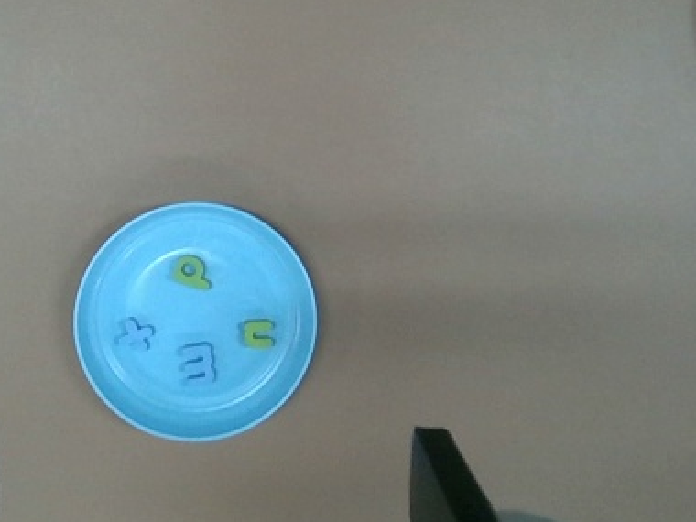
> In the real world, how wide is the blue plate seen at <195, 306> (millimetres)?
198 millimetres
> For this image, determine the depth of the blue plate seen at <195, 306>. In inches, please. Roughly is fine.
24 inches
